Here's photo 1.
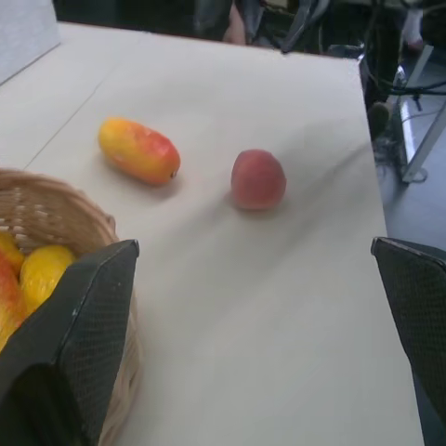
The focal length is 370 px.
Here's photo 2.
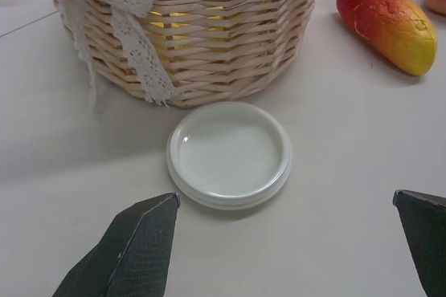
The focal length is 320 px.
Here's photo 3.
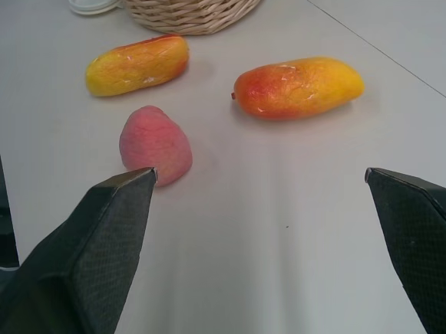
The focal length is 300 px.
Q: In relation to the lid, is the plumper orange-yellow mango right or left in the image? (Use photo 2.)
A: Right.
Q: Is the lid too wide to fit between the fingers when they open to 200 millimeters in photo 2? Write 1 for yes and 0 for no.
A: 0
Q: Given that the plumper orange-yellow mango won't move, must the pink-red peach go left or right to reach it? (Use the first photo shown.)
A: Left.
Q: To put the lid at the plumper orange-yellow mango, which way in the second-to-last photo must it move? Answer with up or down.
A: Up.
